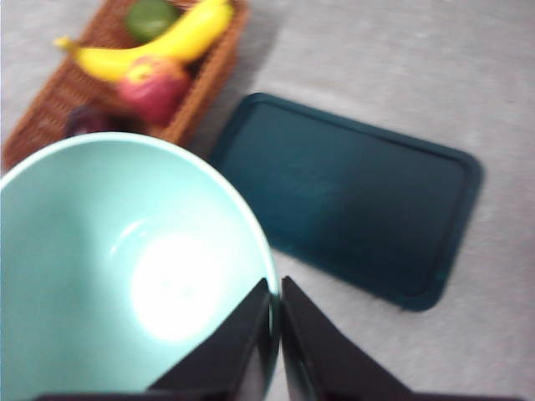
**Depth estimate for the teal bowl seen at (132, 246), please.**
Somewhere near 0.178 m.

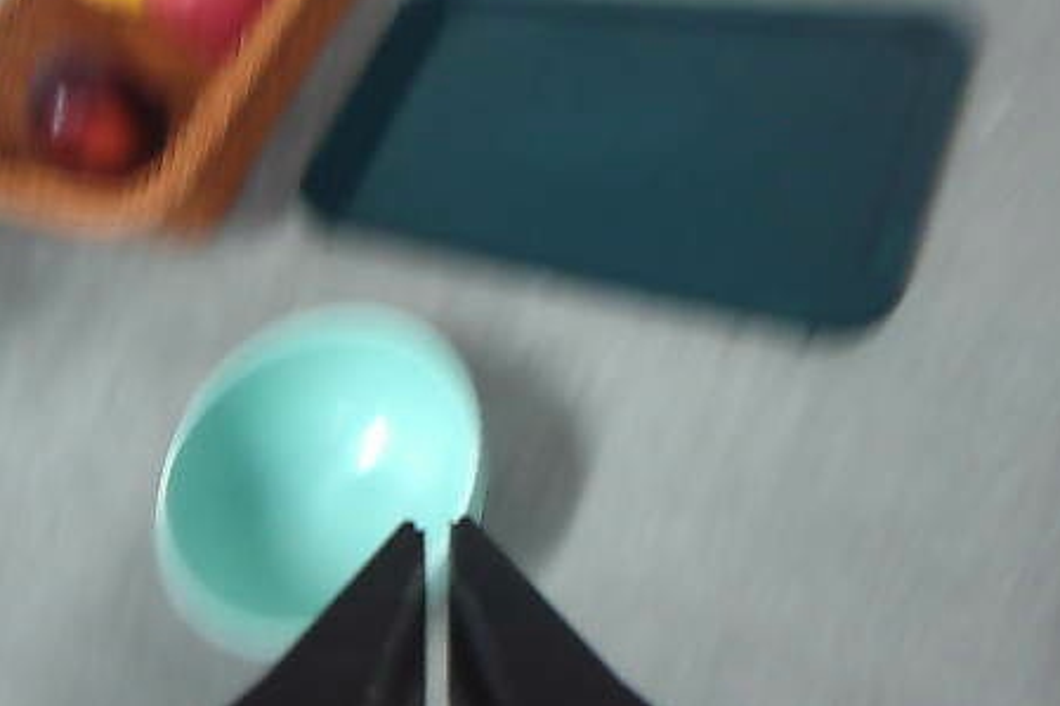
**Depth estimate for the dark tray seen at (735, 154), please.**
Somewhere near 0.429 m.

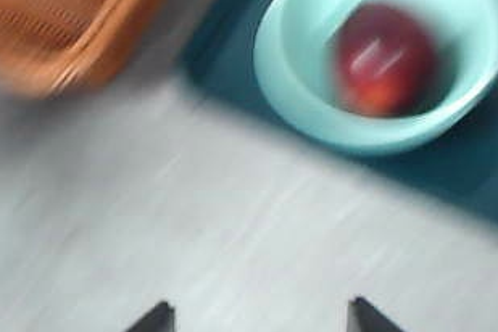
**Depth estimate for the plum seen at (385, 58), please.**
Somewhere near 0.359 m.

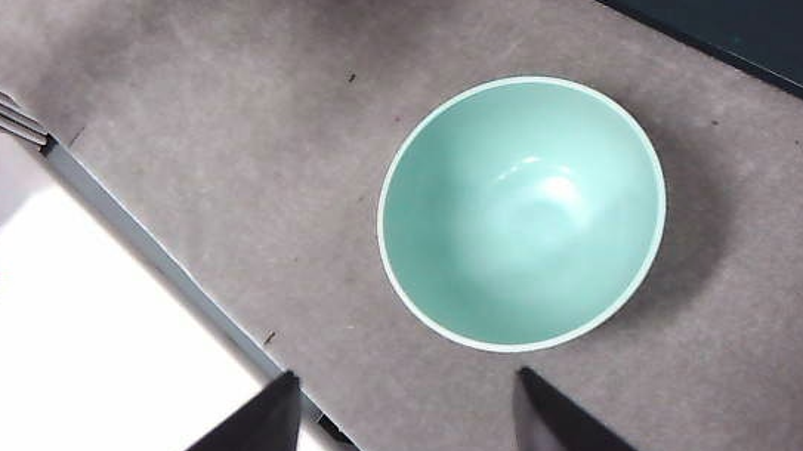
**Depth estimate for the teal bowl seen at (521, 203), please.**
Somewhere near 0.333 m.

